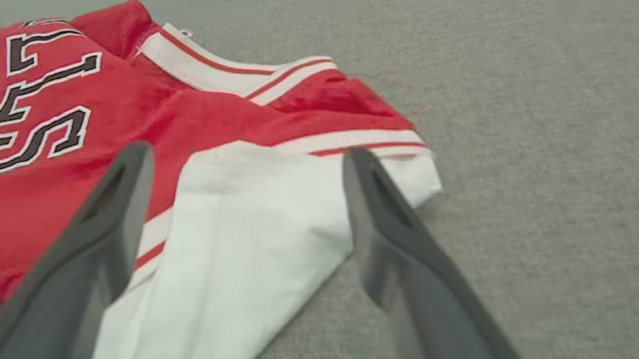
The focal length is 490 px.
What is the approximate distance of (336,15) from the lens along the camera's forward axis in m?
0.302

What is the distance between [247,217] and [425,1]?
198mm

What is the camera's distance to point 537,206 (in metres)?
0.176

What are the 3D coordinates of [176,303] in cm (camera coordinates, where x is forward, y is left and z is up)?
(15.2, 4.5, -3.9)

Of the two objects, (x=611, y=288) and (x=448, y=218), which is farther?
(x=448, y=218)

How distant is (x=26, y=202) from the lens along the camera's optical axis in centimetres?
19.9

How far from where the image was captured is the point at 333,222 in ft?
0.541

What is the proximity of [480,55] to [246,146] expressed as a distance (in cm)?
12.8

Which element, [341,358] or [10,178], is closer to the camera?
[341,358]

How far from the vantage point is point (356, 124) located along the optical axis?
194mm

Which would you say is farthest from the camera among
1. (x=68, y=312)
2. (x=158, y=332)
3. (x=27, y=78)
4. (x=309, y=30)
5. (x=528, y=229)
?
(x=309, y=30)

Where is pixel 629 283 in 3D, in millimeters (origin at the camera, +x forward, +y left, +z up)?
(155, -89, -30)

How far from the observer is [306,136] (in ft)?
0.633

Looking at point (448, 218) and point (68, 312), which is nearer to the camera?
point (68, 312)

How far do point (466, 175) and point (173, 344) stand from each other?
0.119 meters

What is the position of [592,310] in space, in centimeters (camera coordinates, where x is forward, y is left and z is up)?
(15.1, -7.6, -3.6)

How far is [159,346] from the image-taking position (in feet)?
0.479

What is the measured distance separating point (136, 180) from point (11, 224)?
13.4 centimetres

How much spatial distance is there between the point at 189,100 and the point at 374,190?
143 millimetres

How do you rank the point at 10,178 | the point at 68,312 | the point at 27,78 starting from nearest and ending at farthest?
the point at 68,312
the point at 10,178
the point at 27,78

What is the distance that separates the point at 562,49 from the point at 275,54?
14.3 cm

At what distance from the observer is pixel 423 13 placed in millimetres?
283

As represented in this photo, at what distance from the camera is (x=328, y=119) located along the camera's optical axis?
20.0cm
